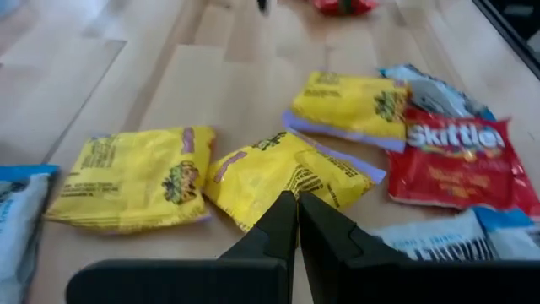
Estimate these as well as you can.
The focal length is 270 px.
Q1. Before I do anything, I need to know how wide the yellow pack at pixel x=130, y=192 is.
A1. 0.067m.

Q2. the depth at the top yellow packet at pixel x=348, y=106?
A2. 0.174m.

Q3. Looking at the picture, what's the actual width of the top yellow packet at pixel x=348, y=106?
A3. 0.066m.

